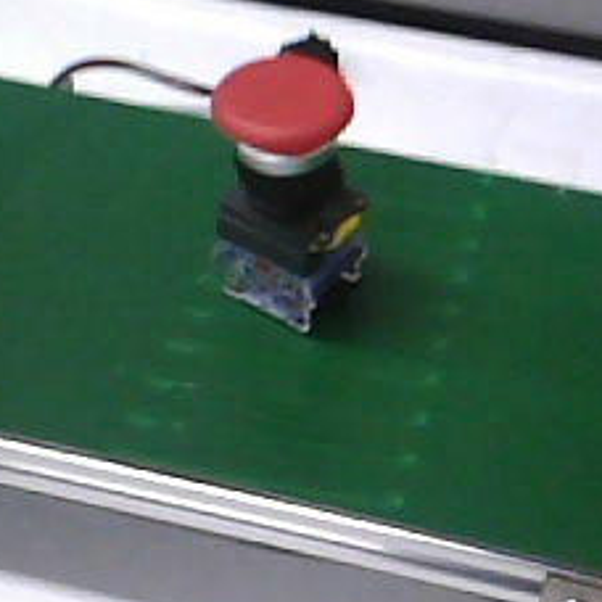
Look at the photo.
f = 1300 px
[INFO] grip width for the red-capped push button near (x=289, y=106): 1.5 inches
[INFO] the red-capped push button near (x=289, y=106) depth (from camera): 13.5 inches
